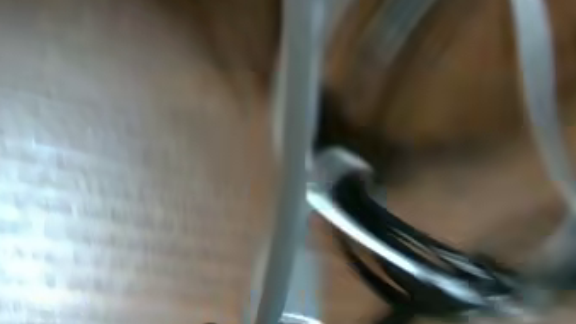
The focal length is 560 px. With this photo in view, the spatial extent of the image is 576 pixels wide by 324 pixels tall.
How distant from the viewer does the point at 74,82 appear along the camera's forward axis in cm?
12.4

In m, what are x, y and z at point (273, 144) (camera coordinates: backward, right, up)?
(-0.152, -0.004, 0.005)

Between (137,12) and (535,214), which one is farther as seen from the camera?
(535,214)

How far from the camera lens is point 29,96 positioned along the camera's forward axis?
0.400 feet

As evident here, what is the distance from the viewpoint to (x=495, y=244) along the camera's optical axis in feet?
0.68

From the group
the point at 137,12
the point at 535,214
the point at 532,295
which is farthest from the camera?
the point at 532,295

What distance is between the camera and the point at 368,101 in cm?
15.6

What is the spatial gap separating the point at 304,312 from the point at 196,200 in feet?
0.21

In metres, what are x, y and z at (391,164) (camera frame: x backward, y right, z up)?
(-0.171, 0.031, -0.001)

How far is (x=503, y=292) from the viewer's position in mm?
226

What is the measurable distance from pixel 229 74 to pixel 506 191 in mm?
112

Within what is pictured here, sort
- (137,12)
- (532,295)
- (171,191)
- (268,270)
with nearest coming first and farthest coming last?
(137,12) → (171,191) → (268,270) → (532,295)

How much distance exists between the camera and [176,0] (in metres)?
0.12

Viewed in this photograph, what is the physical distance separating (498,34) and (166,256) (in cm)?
11.4

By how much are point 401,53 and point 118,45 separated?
0.245 feet

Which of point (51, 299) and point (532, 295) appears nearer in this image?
point (51, 299)

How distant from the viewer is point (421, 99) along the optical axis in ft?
0.53

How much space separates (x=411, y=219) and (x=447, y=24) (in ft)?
0.21

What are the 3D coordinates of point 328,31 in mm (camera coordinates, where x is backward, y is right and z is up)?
(-141, 10, 33)

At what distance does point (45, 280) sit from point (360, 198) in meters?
0.09

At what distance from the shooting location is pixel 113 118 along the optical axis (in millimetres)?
132

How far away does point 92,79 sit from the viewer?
12.5cm

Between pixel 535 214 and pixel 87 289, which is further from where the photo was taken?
pixel 535 214
